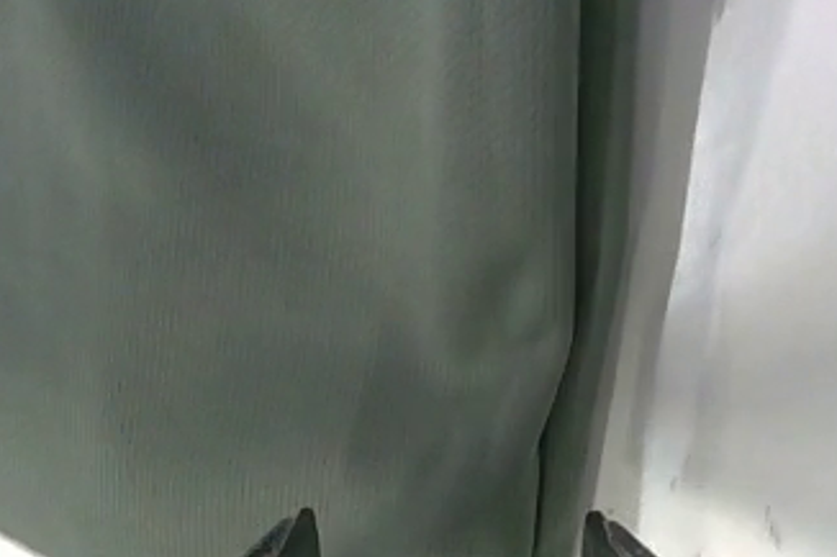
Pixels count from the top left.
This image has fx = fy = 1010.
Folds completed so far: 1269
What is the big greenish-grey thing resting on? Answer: It is lying on a white surface.
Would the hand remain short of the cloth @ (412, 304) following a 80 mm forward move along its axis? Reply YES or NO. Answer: NO
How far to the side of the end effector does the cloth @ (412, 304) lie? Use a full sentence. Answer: Taken left-right from the claw, the cloth @ (412, 304) is located 6 mm left.
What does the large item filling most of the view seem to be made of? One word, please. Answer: Fabric
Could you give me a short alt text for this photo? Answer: Grey-green fabric on a white surface
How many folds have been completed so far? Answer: 1269 folds
